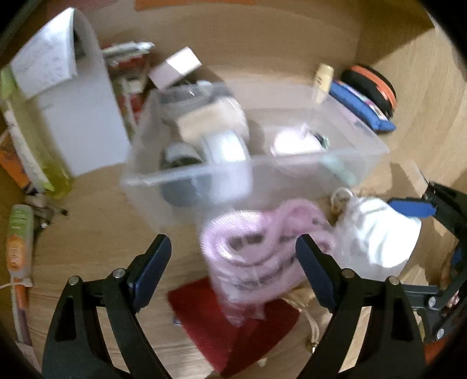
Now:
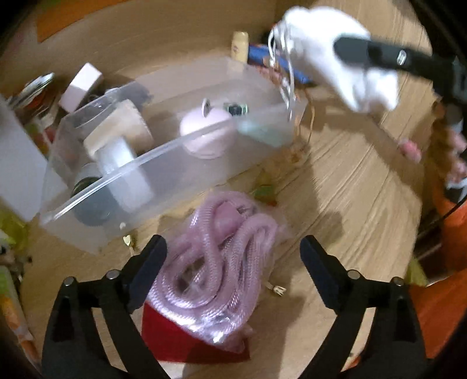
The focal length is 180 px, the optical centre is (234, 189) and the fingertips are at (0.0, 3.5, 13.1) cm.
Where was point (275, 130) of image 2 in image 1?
[351, 170]
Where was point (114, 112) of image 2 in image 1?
[215, 105]
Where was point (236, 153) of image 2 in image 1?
[315, 180]
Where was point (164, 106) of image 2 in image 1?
[252, 115]
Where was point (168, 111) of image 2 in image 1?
[254, 121]
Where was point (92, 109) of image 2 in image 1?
[182, 93]
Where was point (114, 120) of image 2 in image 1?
[215, 112]
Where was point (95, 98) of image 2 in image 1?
[187, 83]
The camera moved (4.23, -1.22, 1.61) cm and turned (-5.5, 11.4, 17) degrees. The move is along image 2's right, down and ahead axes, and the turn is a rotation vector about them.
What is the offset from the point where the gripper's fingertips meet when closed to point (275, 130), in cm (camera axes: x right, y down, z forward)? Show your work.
Match in image 1: (351, 170)
Lens distortion: too large to triangulate
Estimated depth: about 16.0 cm
Right of the camera: about 3.9 cm
Down from the camera: about -5.6 cm
From the fingertips = (right, down, depth) - fingertips = (3.9, -5.6, 16.0) - (0.0, 3.5, 13.1) = (3.9, -9.1, 2.9) cm
Would closing now pinch that exact spot? no
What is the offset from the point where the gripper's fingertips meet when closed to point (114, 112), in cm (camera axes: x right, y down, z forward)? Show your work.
Match in image 1: (215, 105)
Lens distortion: too large to triangulate
Estimated depth: about 14.3 cm
Right of the camera: about -12.4 cm
Down from the camera: about -8.0 cm
From the fingertips = (right, down, depth) - fingertips = (-12.4, -8.0, 14.3) - (0.0, 3.5, 13.1) = (-12.4, -11.5, 1.2) cm
Would closing now pinch that exact spot? no
